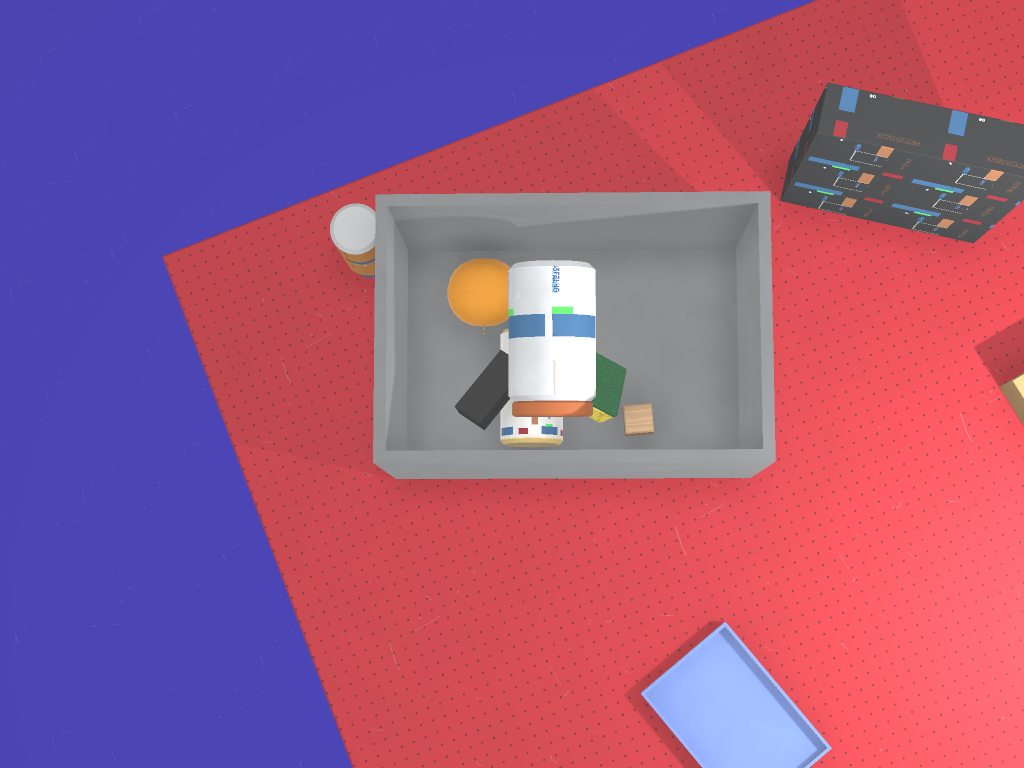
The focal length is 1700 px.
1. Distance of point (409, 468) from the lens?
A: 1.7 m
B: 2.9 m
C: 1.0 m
A
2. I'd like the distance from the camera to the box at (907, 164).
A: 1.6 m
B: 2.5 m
A
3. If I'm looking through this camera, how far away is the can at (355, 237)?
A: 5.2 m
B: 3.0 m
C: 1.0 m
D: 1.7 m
D
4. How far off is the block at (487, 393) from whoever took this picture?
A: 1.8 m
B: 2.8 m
A
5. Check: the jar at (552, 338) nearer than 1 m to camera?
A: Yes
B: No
B
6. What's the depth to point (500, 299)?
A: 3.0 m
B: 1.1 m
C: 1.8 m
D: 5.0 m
C
